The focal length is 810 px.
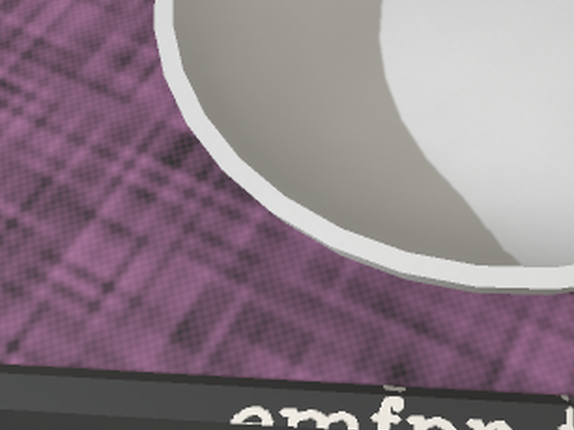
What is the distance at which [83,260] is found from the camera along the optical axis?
0.488 ft

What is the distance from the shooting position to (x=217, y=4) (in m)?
0.146

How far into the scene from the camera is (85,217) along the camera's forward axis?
0.153 meters

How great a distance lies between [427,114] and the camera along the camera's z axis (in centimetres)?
14.7

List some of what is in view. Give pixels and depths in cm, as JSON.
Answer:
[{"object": "pencil", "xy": [253, 414], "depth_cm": 12.1}, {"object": "bowl", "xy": [516, 19], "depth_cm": 15.4}]
